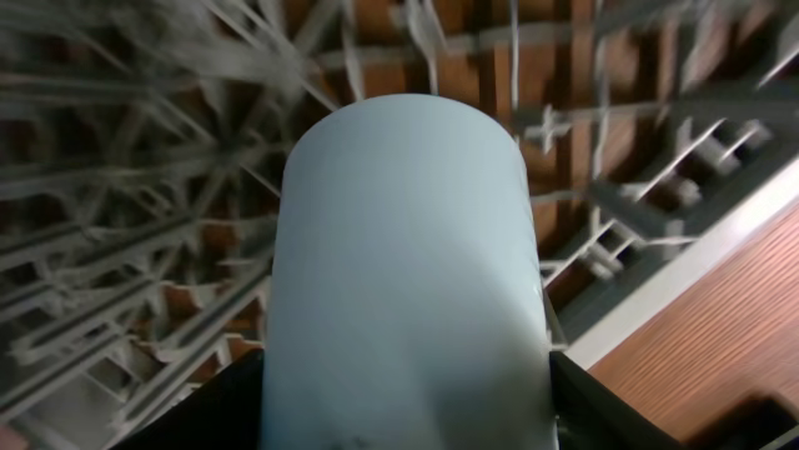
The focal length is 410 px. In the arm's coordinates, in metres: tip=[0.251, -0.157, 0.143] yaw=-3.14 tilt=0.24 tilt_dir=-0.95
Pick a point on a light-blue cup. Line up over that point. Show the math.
Light-blue cup: at (406, 250)
Going straight down, the gripper lands at: (395, 372)
Offset right in the image: about 0.003 m
Offset up in the image: about 0.032 m
Image right, in the arm's axes = (cos(yaw), sin(yaw)) = (cos(-3.14), sin(-3.14)) = (-1.000, -0.002)
Image up, in the arm's axes = (-sin(yaw), cos(yaw)) = (0.002, -1.000)
Move = offset right * image right + offset up * image up = 0.003 * (-1.000, -0.002) + 0.032 * (0.002, -1.000) = (-0.003, -0.032) m
Target = tip + move = (0.251, -0.157) + (-0.003, -0.032) = (0.248, -0.189) m
Length of the move = sqrt((-0.003)^2 + (-0.032)^2) = 0.032 m
Lined up to begin with (within 0.02 m)? 0.032 >= 0.02, so no
